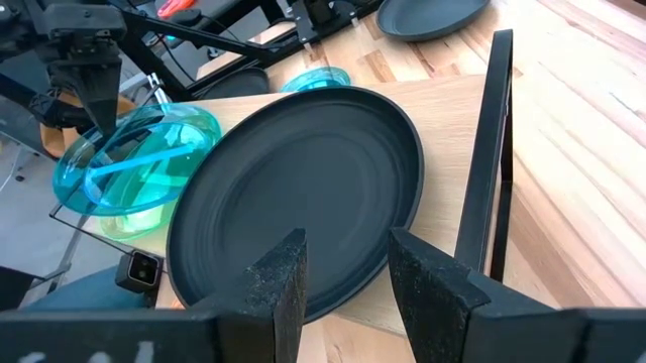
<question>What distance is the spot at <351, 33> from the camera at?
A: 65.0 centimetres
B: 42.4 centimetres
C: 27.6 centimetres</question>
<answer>A</answer>
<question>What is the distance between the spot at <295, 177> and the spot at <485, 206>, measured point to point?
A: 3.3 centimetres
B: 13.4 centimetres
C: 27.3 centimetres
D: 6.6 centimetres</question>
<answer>B</answer>
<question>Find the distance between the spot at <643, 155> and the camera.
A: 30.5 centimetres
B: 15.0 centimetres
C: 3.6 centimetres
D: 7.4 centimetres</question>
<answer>A</answer>
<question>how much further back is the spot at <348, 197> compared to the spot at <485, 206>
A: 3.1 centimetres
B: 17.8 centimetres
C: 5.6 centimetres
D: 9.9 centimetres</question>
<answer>C</answer>
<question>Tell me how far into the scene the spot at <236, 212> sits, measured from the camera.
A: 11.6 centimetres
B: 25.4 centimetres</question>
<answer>B</answer>
